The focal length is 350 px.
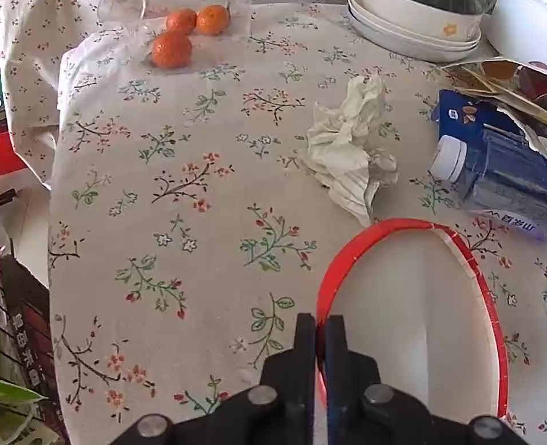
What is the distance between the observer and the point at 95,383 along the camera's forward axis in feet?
0.535

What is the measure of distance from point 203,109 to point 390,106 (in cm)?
16.9

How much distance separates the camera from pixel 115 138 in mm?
270

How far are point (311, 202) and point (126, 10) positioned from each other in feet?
0.819

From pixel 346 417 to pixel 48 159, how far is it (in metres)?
0.697

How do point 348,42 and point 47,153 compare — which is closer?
point 348,42

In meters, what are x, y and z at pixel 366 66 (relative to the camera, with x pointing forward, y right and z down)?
(0.342, 0.095, -0.168)

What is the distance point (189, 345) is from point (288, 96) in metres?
0.225

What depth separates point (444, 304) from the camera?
0.497 ft

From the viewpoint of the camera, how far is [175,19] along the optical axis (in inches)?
13.83

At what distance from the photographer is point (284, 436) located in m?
0.068

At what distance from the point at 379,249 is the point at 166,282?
124mm

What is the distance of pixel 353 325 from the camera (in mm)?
134

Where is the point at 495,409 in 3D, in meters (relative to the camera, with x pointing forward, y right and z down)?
(0.134, 0.110, 0.096)

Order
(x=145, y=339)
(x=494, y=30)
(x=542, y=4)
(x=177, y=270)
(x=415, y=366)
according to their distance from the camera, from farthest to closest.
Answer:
(x=494, y=30) → (x=542, y=4) → (x=177, y=270) → (x=145, y=339) → (x=415, y=366)

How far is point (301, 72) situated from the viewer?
0.326 m

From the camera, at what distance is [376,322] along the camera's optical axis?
0.136m

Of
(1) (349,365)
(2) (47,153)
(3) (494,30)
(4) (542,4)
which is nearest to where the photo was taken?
(1) (349,365)

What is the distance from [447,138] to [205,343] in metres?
0.204

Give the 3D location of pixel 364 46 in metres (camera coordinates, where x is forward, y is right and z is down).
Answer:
(0.360, 0.099, -0.204)

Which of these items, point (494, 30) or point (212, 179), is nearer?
point (212, 179)

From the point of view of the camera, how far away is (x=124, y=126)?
0.279m

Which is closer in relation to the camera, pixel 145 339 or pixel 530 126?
pixel 145 339
